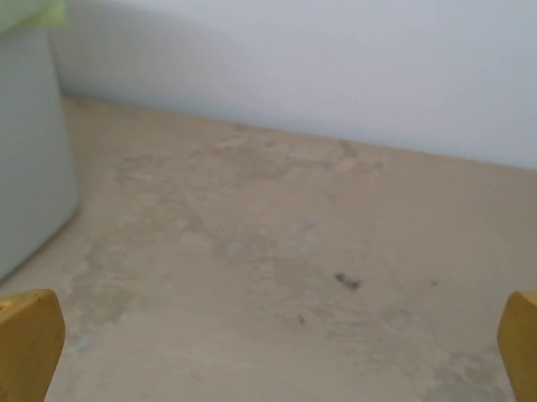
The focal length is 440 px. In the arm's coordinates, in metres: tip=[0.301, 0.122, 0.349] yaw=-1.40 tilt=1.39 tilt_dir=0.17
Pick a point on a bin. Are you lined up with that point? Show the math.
Bin: at (0, 188)
Where the gripper would land if lowered vertically: below the picture
Error right in the picture ≈ -0.252 m
Error up in the picture ≈ 0.245 m
Picture right, in the arm's axes = (cos(yaw), sin(yaw)) = (cos(-1.40), sin(-1.40)) = (0.170, -0.985)
Picture up, in the arm's axes = (-sin(yaw), cos(yaw)) = (0.985, 0.170)
Move = error right · picture right + error up · picture up = -0.252 · (0.170, -0.985) + 0.245 · (0.985, 0.170) = (0.198, 0.290) m
New position = tip + move = (0.301, 0.122) + (0.198, 0.290) = (0.499, 0.412) m
Distance to move = √(0.198² + 0.290²) = 0.351 m
Lined up (within 0.02 m)? 0.351 ≥ 0.02, so no
